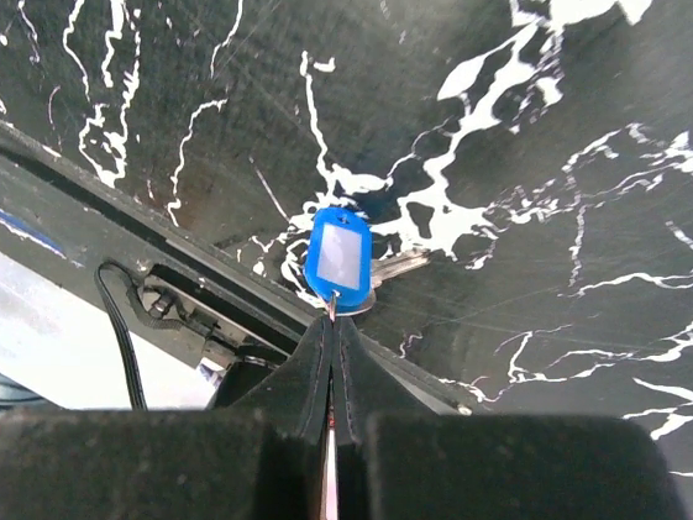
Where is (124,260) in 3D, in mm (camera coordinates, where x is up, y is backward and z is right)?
(0, -290, -135)

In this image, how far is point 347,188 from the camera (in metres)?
0.178

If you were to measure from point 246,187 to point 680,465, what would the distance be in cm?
23.8

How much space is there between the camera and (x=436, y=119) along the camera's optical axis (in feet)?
0.474

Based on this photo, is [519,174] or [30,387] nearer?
[519,174]

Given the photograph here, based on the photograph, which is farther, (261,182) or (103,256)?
(103,256)

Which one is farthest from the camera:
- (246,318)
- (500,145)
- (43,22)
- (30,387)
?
(30,387)

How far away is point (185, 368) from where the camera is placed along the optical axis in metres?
0.381

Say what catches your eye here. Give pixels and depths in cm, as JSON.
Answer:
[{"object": "blue-tagged key", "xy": [339, 255], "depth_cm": 15.9}]

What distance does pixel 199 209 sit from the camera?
22.0 cm

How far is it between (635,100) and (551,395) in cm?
15.0

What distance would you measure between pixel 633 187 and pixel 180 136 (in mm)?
158

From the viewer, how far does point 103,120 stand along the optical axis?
0.200 metres

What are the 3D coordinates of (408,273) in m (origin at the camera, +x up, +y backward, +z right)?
(-0.006, -0.200, 0.025)

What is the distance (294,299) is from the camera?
0.249m

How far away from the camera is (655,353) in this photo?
182 mm

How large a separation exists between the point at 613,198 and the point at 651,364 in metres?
0.084

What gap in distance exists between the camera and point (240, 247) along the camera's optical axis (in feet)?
0.759
